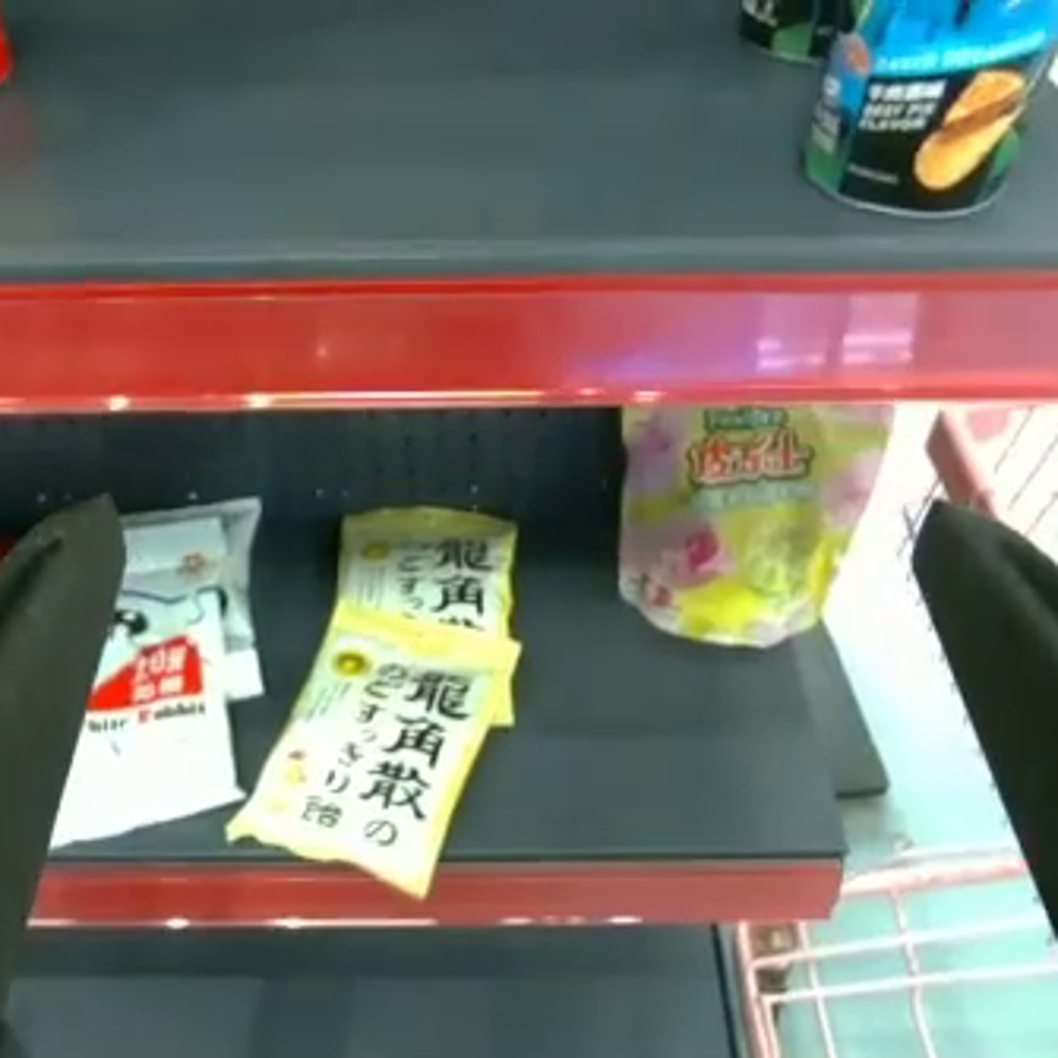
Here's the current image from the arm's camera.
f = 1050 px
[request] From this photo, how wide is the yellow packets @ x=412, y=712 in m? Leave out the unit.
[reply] 0.121
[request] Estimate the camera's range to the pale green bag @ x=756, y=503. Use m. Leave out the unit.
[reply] 0.687
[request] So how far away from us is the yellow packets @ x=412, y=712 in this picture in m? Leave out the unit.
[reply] 0.681
